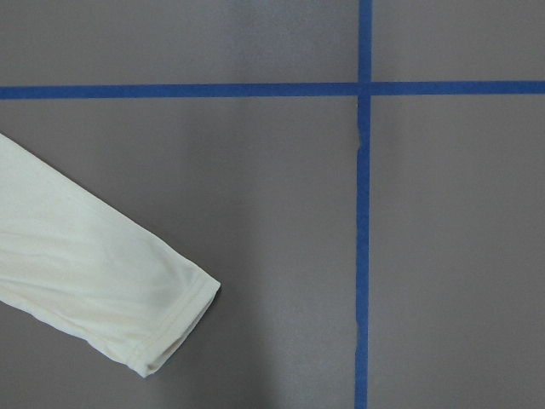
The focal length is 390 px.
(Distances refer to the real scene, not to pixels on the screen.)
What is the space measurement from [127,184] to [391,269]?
0.722ft

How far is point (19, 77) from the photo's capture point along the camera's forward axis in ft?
1.026

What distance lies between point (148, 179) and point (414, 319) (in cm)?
23.8

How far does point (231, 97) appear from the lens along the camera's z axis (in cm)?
30.7

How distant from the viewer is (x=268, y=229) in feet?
1.024

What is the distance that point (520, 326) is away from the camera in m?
0.308

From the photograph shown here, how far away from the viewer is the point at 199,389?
32.2cm

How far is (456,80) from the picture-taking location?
0.983 ft

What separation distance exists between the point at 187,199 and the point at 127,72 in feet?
0.361

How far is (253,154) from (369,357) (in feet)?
0.609

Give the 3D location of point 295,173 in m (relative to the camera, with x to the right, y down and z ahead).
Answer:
(0.018, -0.023, 0.309)

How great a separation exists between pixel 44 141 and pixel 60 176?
0.104 feet

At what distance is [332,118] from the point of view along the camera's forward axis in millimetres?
305

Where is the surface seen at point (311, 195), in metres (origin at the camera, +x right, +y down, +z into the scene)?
(0.030, -0.006, 0.309)

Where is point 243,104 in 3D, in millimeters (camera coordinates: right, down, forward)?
(-23, -77, 307)

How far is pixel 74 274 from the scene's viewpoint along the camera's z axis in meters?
0.315

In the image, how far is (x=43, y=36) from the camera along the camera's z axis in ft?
1.018

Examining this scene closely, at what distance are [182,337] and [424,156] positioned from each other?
0.784 ft

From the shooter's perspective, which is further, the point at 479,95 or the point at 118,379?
the point at 118,379
